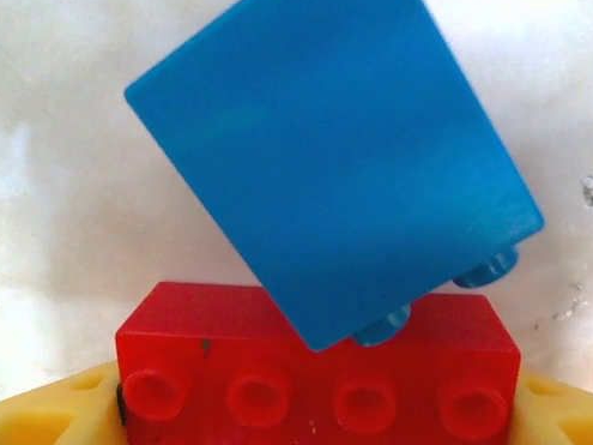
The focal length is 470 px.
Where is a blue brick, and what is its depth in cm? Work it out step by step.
Position in the image: (320, 115)
Endpoints: (243, 0), (446, 281)
Size in pixels = √((446 - 243)² + (281 - 0)²) = 347 px
Physical size ≈ 3.8 cm
Distance = focal length · physical size / size in pixels = 470 · 3.8 / 347 = 5.1 cm
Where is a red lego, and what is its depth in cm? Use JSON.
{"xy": [242, 412], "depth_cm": 7.3}
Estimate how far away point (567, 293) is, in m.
0.09
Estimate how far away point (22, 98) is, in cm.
8.3
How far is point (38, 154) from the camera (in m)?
0.09
